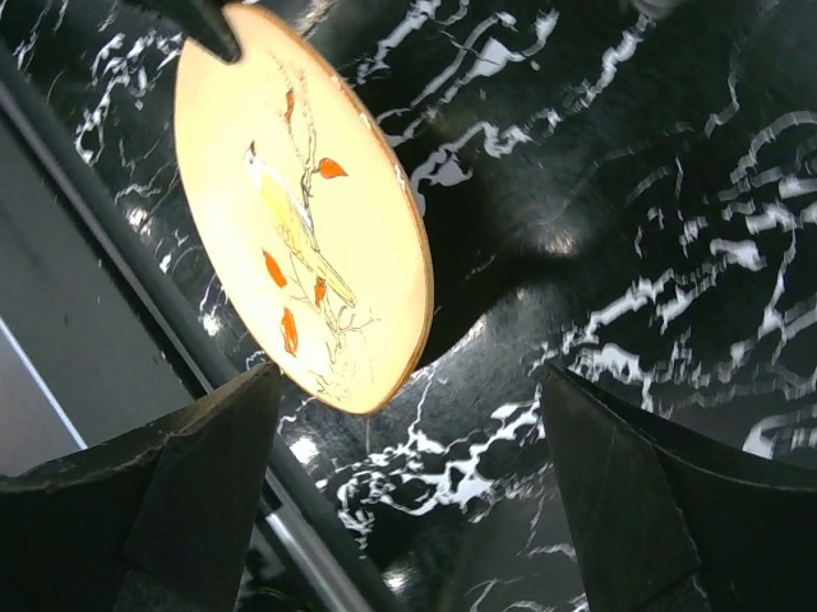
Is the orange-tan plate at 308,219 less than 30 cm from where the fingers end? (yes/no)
yes
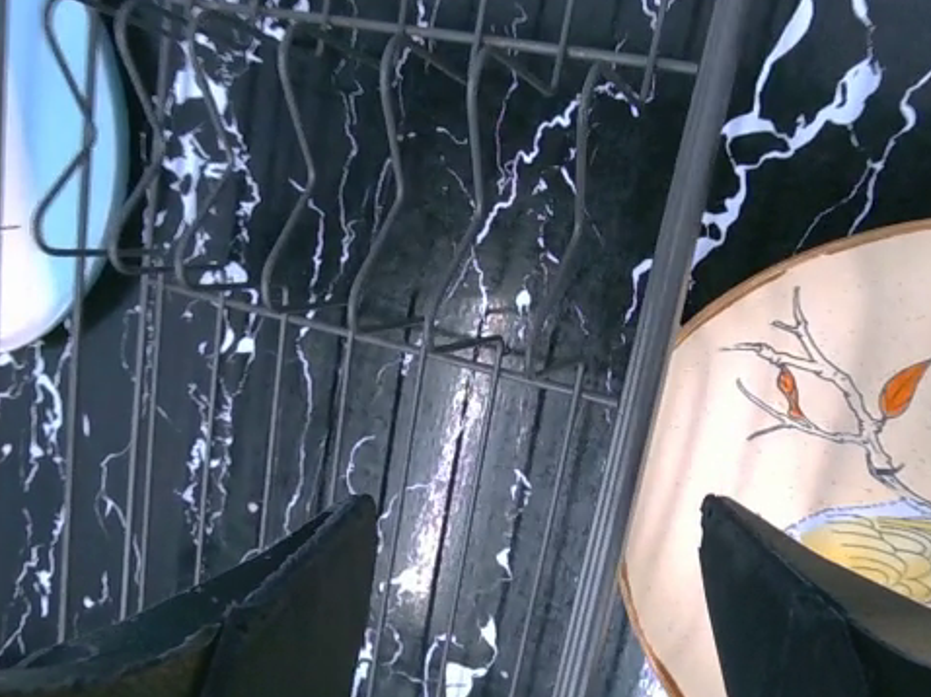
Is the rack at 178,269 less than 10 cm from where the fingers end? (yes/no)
no
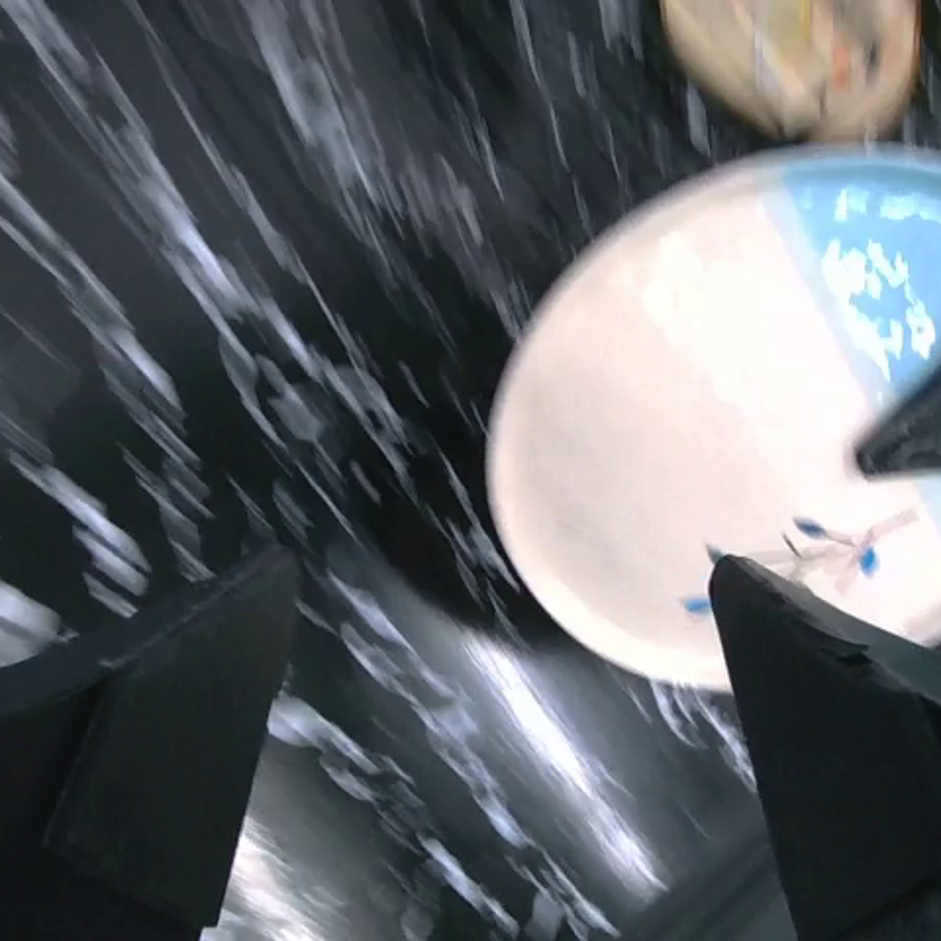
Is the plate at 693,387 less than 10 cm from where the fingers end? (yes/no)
no
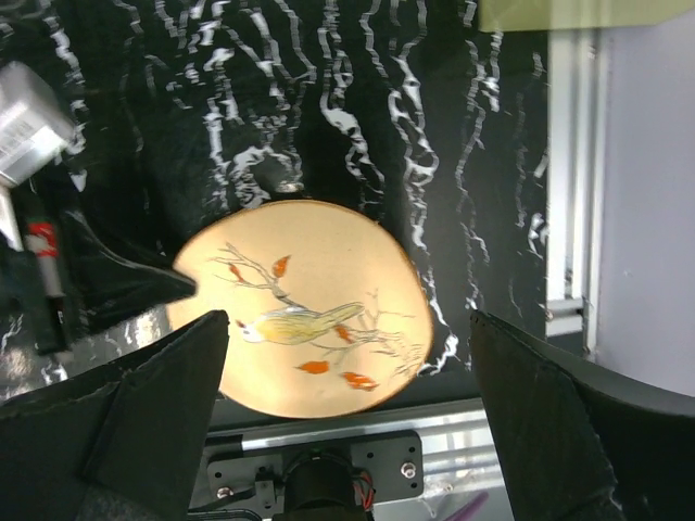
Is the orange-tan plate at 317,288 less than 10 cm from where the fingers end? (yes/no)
no
